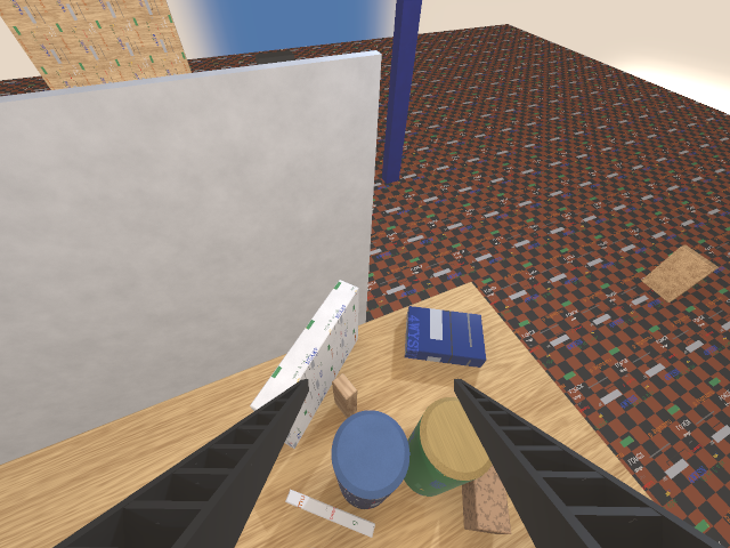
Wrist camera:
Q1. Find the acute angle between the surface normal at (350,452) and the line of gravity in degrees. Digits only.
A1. 0

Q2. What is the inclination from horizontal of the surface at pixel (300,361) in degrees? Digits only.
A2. 0

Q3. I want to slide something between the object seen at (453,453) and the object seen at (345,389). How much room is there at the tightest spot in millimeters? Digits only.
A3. 61

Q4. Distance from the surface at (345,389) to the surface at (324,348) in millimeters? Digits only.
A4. 46

